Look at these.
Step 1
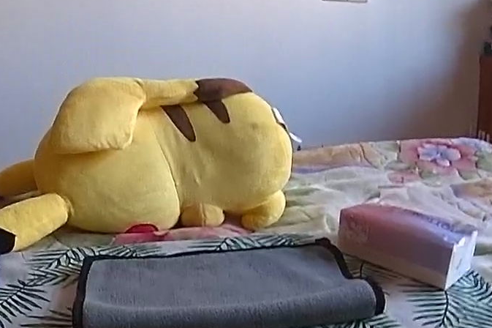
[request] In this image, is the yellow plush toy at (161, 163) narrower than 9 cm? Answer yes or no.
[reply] No.
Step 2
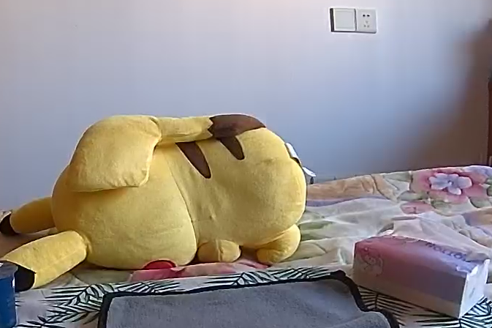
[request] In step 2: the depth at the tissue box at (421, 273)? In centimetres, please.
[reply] Approx. 55.5 cm.
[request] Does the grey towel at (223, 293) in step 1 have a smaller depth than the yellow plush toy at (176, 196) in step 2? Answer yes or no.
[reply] Yes.
